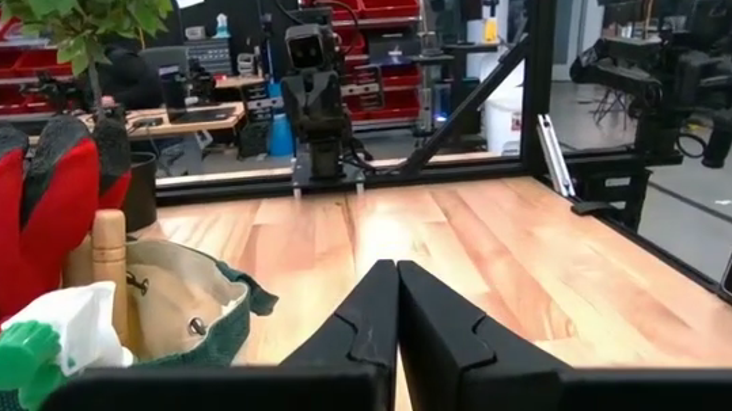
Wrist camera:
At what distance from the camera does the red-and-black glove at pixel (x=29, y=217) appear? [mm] 209
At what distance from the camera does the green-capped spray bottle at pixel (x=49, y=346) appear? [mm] 126
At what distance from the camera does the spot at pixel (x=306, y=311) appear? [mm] 431
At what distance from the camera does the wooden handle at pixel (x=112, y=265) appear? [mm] 233
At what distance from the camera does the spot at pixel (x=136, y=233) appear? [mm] 638
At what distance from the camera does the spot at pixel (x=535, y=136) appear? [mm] 762
